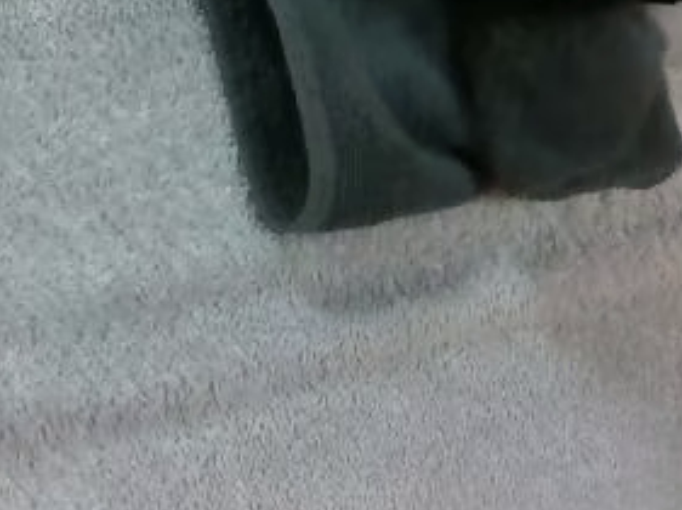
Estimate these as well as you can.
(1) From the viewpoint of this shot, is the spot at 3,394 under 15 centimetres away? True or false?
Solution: false
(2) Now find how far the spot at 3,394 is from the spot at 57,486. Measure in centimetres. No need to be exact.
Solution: 3 centimetres
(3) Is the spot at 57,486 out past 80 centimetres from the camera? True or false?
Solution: false
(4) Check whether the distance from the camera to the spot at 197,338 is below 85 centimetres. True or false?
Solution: true
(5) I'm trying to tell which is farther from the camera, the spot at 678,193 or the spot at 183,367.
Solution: the spot at 678,193
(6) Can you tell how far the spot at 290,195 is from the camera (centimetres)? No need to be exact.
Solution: 41 centimetres
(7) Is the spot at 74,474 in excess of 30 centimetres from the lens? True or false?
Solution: true
